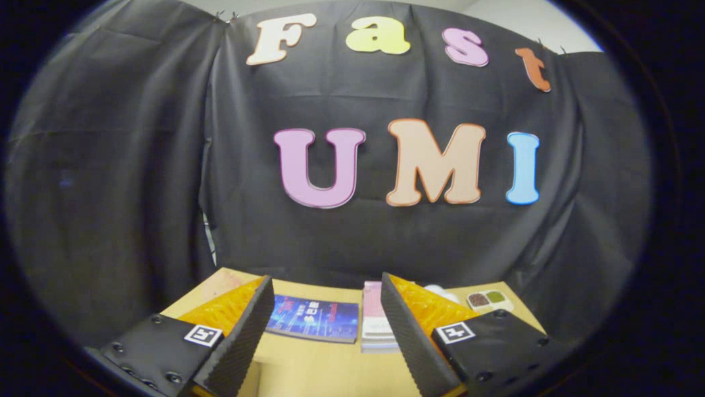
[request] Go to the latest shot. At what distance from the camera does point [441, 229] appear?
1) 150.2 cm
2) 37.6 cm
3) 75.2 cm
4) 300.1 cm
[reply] 3
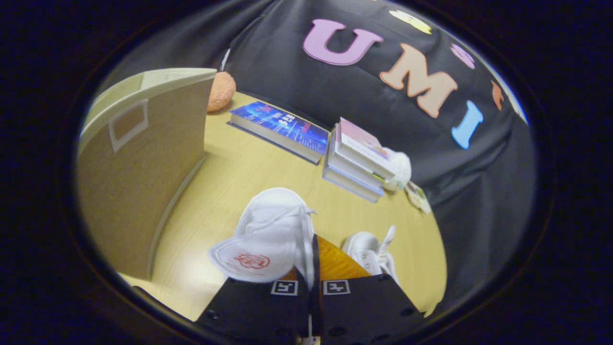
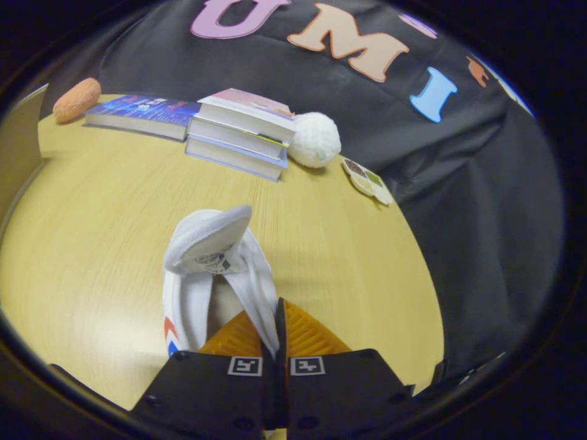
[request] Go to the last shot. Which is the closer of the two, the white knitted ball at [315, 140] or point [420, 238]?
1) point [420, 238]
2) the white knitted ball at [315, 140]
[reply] 2
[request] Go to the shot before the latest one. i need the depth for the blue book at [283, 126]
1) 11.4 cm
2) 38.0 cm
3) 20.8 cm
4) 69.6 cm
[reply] 2
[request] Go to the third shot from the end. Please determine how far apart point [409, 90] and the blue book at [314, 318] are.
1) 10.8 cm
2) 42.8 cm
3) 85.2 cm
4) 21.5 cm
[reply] 3
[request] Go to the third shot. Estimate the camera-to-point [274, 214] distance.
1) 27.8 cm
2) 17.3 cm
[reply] 1
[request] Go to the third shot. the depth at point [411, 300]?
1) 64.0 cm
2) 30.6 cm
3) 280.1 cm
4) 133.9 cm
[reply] 2
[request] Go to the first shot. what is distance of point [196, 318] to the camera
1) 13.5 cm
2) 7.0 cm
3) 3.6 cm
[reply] 2
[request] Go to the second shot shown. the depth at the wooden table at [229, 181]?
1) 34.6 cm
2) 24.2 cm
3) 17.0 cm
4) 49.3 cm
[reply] 2
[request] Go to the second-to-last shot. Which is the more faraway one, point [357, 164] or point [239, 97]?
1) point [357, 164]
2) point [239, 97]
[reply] 2
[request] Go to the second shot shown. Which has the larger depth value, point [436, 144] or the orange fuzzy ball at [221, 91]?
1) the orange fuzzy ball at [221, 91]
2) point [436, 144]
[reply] 2
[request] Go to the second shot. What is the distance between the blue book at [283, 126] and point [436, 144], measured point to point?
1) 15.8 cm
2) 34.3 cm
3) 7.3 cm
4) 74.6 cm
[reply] 4
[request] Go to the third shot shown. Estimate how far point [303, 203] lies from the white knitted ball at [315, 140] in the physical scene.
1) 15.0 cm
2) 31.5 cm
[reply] 1
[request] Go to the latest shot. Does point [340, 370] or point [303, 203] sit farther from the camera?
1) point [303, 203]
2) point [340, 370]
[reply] 1
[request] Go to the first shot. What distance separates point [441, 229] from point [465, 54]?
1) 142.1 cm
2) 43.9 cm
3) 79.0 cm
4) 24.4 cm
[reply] 3
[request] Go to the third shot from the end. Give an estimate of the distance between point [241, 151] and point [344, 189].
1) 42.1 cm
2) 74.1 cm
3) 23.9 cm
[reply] 1
